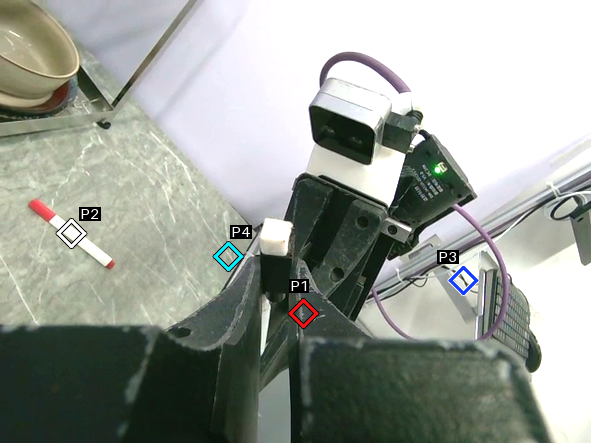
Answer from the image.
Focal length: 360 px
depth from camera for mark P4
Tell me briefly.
The depth is 70 cm.
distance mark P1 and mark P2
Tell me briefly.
I'd say 46 cm.
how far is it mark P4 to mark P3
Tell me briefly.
About 55 cm, straight-line.
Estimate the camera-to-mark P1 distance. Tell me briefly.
Mark P1 sits about 9 cm away.
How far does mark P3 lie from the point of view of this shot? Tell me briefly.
About 85 cm.
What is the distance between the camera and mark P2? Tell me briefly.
Roughly 45 cm.
